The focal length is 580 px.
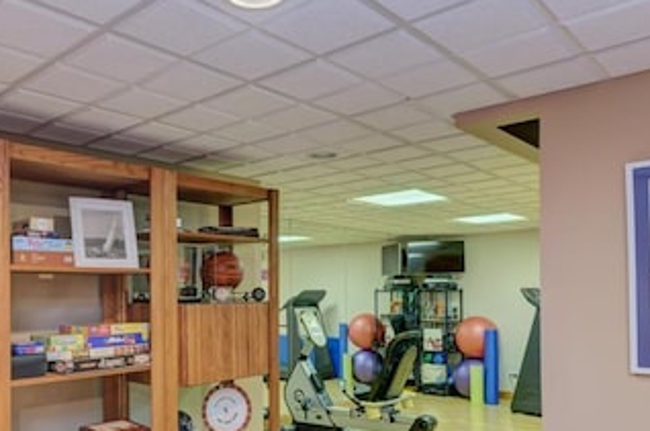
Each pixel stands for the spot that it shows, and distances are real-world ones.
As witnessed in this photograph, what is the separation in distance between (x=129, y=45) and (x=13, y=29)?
0.37 meters

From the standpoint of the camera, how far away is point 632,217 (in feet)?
8.20

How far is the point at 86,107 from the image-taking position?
2.56 metres

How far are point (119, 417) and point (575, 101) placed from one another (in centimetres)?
280

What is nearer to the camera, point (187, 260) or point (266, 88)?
point (266, 88)

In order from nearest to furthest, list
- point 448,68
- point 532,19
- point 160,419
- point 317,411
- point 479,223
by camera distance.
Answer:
point 532,19 → point 448,68 → point 160,419 → point 317,411 → point 479,223

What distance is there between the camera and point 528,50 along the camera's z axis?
2.24m

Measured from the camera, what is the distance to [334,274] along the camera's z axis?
10.4 metres

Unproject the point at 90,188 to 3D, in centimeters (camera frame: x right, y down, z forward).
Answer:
(-135, -15, 318)

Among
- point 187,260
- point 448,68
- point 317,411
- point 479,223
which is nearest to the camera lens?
point 448,68

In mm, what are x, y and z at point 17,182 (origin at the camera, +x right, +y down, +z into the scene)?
(-1623, -174, 2853)

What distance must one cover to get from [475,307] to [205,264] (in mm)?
6233

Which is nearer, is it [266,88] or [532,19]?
[532,19]

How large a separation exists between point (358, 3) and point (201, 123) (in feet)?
4.31

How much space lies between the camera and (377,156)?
3.70 meters

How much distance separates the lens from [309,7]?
1.79 meters

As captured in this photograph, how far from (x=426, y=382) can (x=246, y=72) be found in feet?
24.0

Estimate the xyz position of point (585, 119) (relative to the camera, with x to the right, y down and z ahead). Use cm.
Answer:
(105, -38, 267)

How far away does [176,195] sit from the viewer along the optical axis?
10.8ft

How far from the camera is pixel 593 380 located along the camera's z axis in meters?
2.54

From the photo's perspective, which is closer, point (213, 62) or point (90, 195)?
point (213, 62)

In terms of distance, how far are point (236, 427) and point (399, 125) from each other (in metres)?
2.02

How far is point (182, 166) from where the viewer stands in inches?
150
